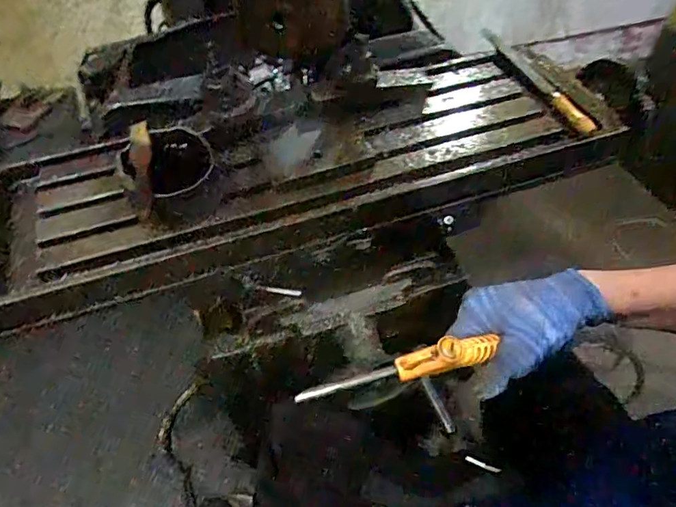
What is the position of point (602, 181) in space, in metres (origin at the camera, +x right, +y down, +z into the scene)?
(0.354, -0.096, 0.671)

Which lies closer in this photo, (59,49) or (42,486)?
(42,486)

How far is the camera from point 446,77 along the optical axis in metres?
0.715

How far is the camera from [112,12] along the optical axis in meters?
1.532

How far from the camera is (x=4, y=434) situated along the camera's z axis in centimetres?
120.9

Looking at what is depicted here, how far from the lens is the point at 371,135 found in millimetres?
638

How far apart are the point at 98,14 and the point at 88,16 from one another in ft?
0.108

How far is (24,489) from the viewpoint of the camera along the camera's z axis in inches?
45.84

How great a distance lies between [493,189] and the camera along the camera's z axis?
0.643 meters

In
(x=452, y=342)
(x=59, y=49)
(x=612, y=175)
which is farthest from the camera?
(x=59, y=49)

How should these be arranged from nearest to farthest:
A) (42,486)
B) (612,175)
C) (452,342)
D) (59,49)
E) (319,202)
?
(452,342) < (319,202) < (612,175) < (42,486) < (59,49)

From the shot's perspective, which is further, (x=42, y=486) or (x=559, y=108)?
(x=42, y=486)

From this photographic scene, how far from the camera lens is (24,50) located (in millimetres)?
1488

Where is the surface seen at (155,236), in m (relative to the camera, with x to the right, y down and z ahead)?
(-0.201, -0.018, 0.543)

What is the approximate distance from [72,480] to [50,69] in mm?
1189

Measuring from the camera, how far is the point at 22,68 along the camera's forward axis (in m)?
1.486

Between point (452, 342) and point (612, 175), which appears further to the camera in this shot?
point (612, 175)

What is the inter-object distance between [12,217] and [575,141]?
2.254 feet

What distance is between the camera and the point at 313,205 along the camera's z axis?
0.580 m

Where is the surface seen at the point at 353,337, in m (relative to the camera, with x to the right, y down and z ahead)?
(0.021, 0.112, 0.664)

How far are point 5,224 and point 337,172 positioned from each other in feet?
1.254

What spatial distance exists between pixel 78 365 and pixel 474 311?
3.515ft

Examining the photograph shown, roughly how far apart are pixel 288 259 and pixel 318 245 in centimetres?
4.1
